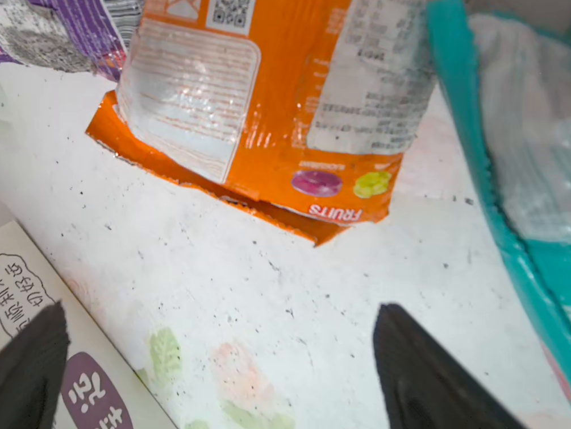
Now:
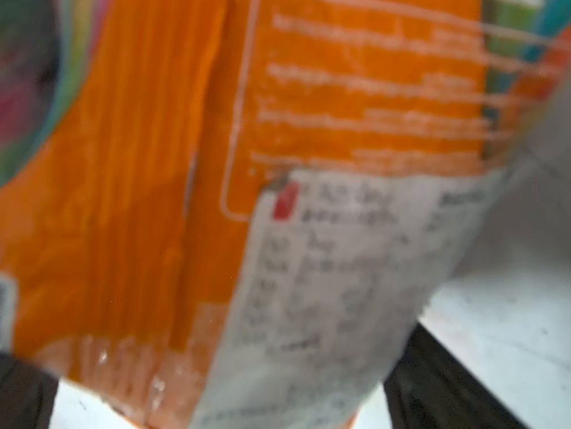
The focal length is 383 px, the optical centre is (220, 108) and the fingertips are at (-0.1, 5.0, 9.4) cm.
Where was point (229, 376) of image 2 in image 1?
[340, 66]
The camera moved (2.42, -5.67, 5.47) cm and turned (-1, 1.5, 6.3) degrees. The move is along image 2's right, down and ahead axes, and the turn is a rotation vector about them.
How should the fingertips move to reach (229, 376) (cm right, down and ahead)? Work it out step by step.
Match in image 1: (340, 66)
Lens distortion: small
Corrected for the turn = (340, 66) rotated by (1, -1.5, -6.3) degrees = (324, 47)
Parallax in y = 47 − 376 = -329 px
Pixels from centre = 47 − 108 = -61 px
Depth = (focal length × move down − pixels from centre × move ahead) ÷ parallax = (383 × (-5.67) − (-61) × 5.47) ÷ (-329) = (-2171.61 − (-333.67)) ÷ (-329) = -1837.94 ÷ (-329) = 5.6 cm
Right of the camera ≈ 0.1 cm
Down from the camera ≈ 3.6 cm
Offset = (right, down, depth) − fingertips = (0.1, 3.6, 5.6) − (-0.1, 5.0, 9.4) = (0.2, -1.4, -3.8) cm
Between the fingers? no
